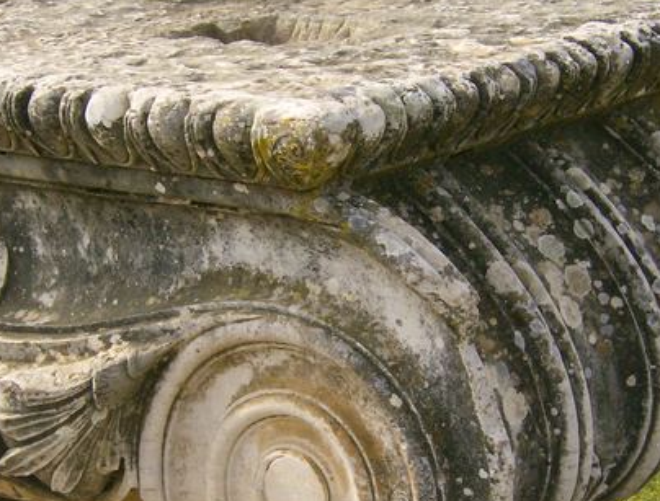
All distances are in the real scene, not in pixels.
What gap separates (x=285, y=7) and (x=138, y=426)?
4.33 ft

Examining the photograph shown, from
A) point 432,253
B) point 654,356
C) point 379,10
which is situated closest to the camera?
point 432,253

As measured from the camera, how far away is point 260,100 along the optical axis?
8.26 ft

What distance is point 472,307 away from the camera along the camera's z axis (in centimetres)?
257

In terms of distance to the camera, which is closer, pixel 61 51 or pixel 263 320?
pixel 263 320

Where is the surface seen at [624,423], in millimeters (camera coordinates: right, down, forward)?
(529, 311, 3027)

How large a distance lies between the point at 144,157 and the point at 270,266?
27 cm

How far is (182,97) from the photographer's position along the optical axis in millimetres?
2609

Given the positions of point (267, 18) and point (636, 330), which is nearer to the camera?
point (636, 330)

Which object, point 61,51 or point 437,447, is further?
point 61,51

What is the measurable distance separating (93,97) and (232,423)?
596 mm

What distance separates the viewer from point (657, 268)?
314 cm

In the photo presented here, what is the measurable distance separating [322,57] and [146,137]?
0.52 metres

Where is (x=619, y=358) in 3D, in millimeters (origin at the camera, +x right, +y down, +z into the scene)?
(517, 193, 3008)

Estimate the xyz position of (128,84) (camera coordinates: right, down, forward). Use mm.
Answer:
(-334, -276, 2757)

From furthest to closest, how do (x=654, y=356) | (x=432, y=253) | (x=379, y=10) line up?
(x=379, y=10), (x=654, y=356), (x=432, y=253)

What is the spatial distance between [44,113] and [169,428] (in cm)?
60

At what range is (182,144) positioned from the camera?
2592mm

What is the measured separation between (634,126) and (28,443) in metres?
1.35

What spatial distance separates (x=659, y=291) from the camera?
3.11 metres

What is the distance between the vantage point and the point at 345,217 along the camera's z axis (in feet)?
8.38

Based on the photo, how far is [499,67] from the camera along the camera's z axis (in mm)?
2785

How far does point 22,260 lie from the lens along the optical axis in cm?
310
